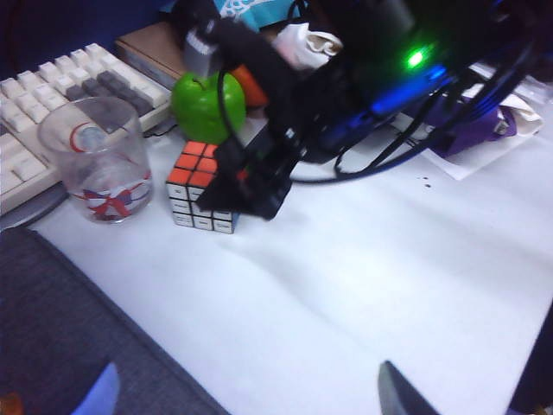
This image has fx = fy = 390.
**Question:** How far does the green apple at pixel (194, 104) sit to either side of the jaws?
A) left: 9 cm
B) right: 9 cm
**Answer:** A) left: 9 cm

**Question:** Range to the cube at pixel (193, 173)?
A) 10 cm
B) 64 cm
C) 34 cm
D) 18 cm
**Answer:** C) 34 cm

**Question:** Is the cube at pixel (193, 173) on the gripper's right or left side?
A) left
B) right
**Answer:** A) left

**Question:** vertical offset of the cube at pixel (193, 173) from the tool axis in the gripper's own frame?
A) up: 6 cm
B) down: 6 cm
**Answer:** B) down: 6 cm

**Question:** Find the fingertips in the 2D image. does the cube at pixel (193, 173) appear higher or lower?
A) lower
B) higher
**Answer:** B) higher

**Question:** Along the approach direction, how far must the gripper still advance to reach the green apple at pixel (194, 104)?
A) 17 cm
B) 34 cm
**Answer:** B) 34 cm

